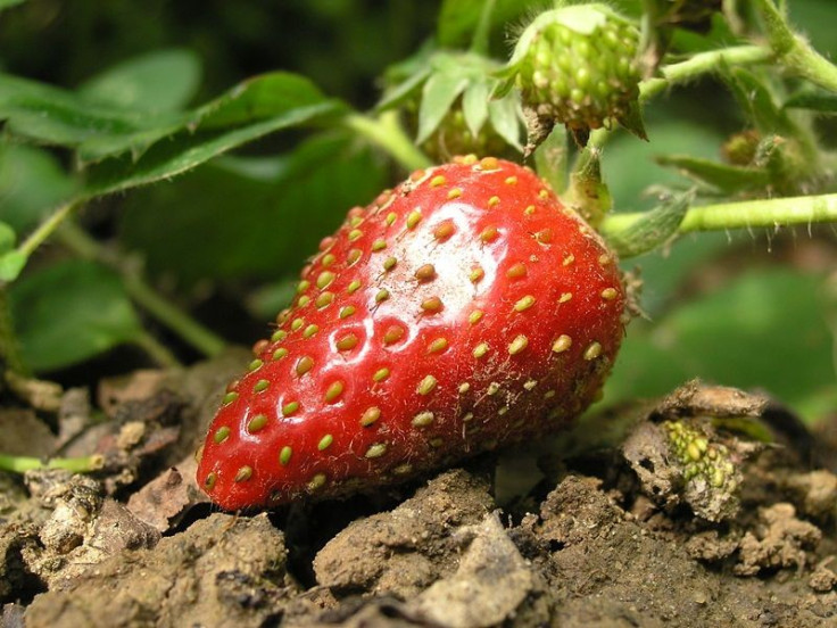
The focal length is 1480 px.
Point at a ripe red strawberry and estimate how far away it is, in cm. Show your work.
Position in the image: (423, 341)
Endpoints: (198, 481), (594, 232)
Span in the image = √((594 - 198)² + (481 - 232)²) = 468 px
True span ≈ 3.7 cm
Distance from the camera = focal length · true span / span in the image = 1480 · 3.7 / 468 = 11.7 cm
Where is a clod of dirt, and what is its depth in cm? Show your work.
Position in the image: (405, 540)
Endpoints: (325, 586), (487, 490)
Span in the image = √((487 - 325)² + (586 - 490)²) = 188 px
True span ≈ 1.4 cm
Distance from the camera = focal length · true span / span in the image = 1480 · 1.4 / 188 = 11.0 cm
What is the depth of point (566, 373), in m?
0.12
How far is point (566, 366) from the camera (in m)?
0.12
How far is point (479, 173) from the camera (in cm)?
12.3
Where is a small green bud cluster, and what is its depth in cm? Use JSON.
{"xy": [699, 455], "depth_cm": 12.1}
